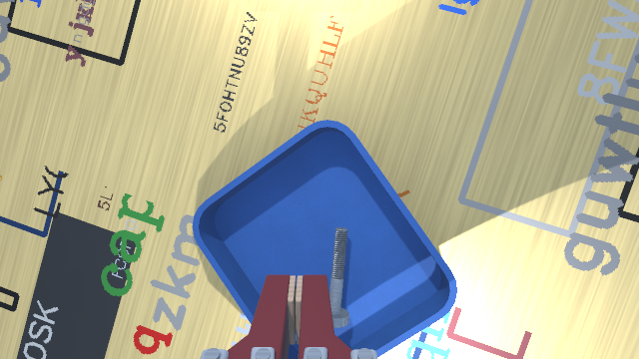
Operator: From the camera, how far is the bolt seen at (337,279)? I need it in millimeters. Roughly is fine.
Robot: 167 millimetres.
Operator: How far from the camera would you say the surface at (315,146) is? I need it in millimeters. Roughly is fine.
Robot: 176 millimetres.
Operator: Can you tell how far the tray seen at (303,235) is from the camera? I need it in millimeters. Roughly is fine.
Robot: 178 millimetres.
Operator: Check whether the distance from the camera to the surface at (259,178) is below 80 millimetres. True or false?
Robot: False.
